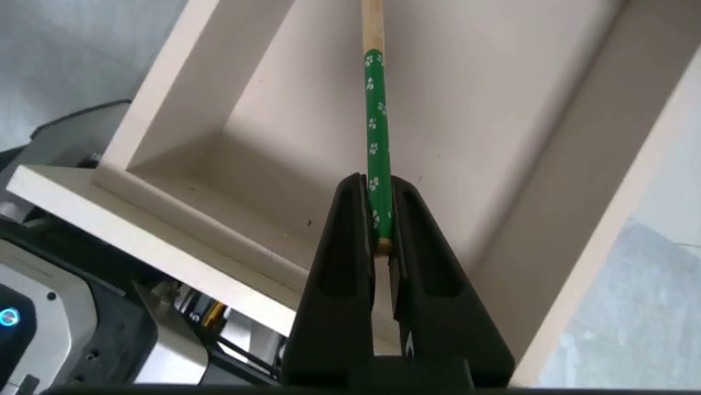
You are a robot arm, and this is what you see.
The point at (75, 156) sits 20.5 in from the camera.
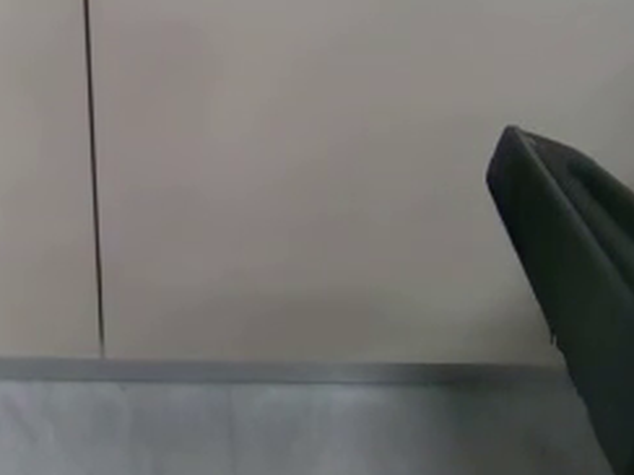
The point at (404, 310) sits 26.7 in from the camera.
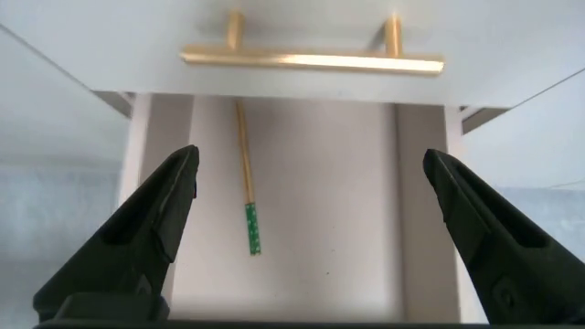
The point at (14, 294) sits 28.5 in from the camera.
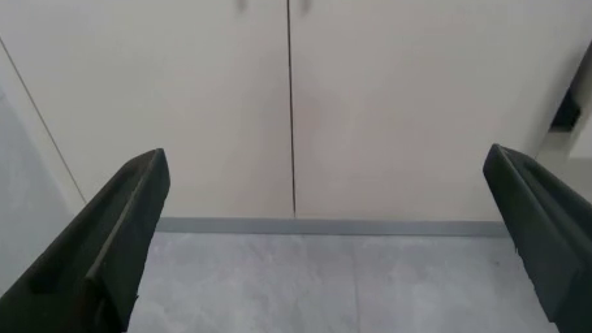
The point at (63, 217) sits 29.1 in from the camera.
